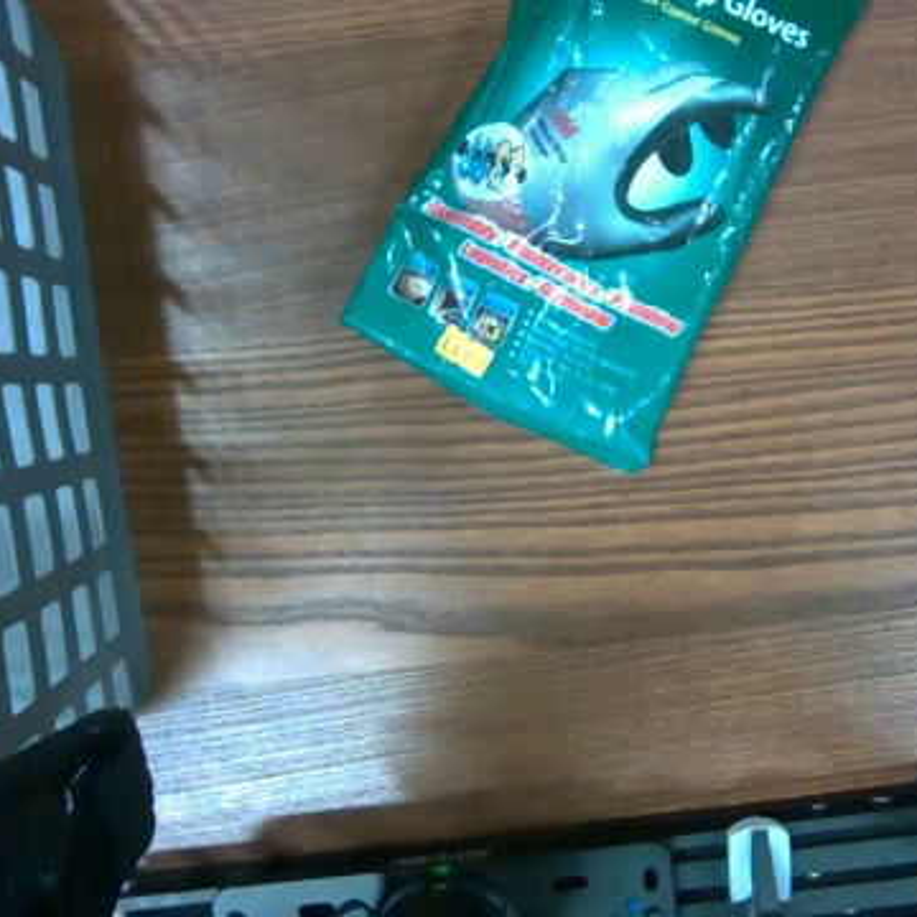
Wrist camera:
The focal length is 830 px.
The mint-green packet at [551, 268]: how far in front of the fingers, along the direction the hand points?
About 264 mm.
